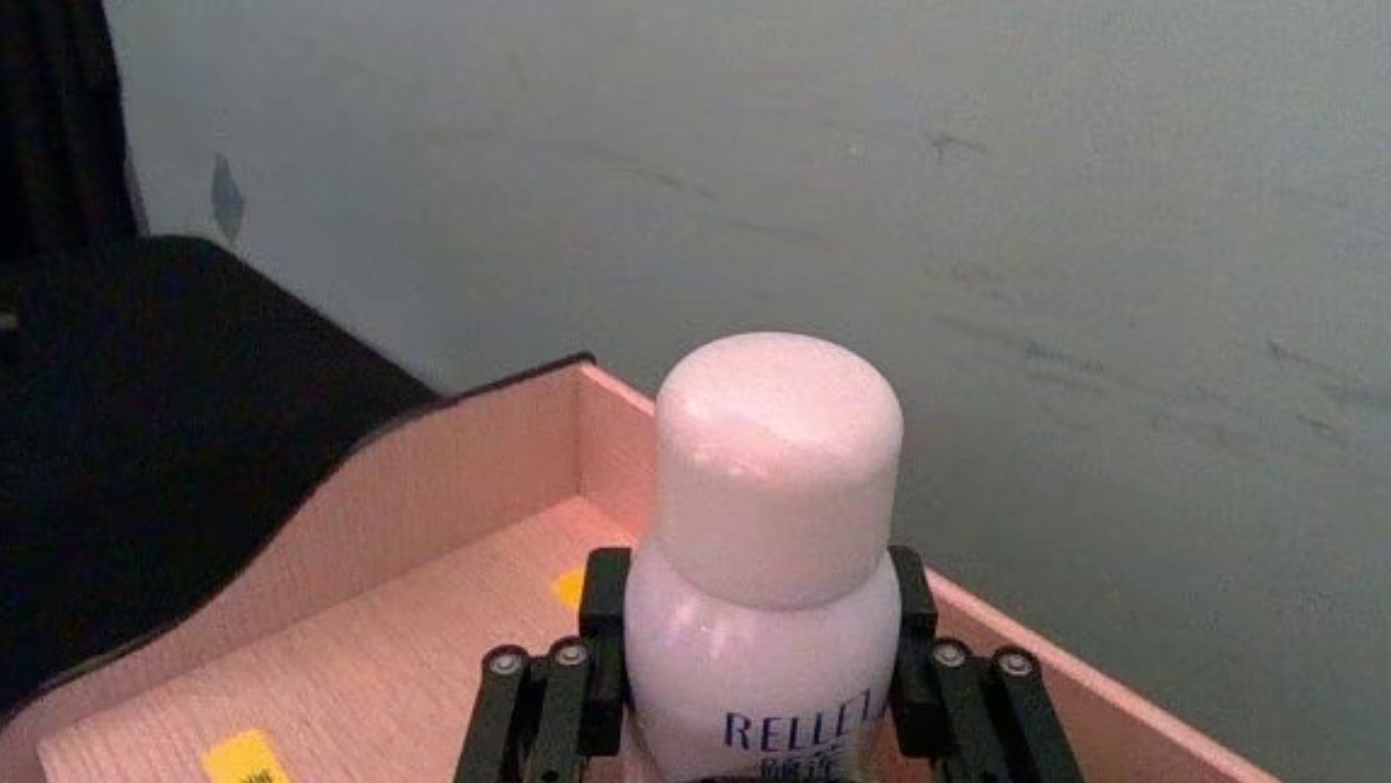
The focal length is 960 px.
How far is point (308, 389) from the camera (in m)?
0.577
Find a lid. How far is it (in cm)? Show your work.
Location: (776, 425)
Edges: (779, 333), (779, 607)
Size in pixels = 607 − 333 = 274 px
True size ≈ 3.7 cm
Distance = focal length × true size ÷ size in pixels = 960 × 3.7 ÷ 274 = 13.0 cm
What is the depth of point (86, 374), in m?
0.579
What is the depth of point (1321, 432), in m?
0.250
